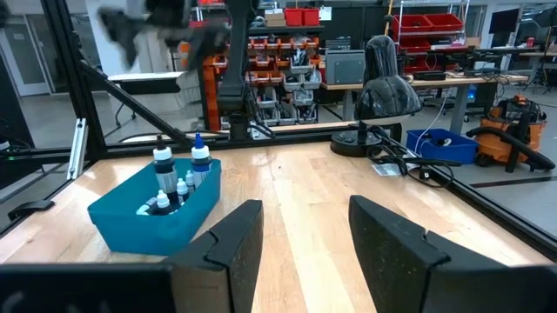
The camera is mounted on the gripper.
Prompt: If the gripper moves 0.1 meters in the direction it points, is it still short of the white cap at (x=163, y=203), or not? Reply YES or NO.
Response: YES.

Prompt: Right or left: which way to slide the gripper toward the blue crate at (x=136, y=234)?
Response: Left.

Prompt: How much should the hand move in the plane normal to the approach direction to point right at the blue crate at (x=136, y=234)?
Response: Left: 191 millimeters, down: 157 millimeters.

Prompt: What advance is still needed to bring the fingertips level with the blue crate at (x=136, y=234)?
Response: Around 198 millimeters.

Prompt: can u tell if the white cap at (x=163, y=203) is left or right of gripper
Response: Left.

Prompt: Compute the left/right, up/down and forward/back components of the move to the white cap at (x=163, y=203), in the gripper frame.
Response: Left: 183 millimeters, down: 150 millimeters, forward: 266 millimeters.

